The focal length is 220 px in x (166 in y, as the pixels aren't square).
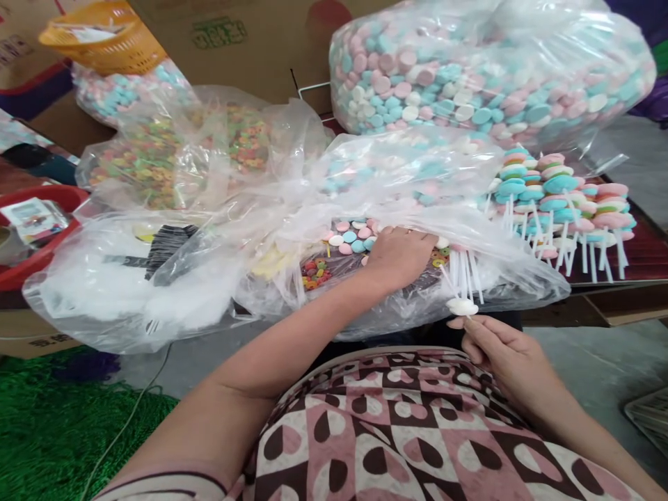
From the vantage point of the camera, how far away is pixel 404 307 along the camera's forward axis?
30.0cm

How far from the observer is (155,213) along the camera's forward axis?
33.3 cm

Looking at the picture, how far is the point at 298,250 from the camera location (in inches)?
14.03

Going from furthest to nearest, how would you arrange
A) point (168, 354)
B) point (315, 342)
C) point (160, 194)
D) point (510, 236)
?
point (168, 354)
point (160, 194)
point (510, 236)
point (315, 342)

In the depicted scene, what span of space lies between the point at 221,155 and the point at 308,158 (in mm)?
171

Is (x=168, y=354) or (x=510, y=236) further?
(x=168, y=354)

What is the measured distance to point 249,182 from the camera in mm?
483

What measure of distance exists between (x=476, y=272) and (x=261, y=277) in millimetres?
334

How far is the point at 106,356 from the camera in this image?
1.007 m

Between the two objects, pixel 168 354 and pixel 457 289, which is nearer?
pixel 457 289

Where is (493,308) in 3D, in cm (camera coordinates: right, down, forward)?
(25.4, 12.1, 33.7)

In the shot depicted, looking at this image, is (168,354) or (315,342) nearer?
(315,342)

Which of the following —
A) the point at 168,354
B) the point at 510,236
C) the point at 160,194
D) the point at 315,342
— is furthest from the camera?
the point at 168,354

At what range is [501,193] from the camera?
0.970 feet

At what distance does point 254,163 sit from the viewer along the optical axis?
1.616ft

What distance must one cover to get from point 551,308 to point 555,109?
632 mm

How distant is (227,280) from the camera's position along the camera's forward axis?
1.061 feet

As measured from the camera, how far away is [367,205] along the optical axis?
0.301 m

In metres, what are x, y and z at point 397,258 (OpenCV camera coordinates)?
(0.080, 0.013, 0.268)

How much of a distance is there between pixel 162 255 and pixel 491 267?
47.8 cm

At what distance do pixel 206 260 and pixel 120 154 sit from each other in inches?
15.45

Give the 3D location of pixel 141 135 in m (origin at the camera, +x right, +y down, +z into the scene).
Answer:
(-0.384, -0.303, 0.447)

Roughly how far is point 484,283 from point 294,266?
28.0cm
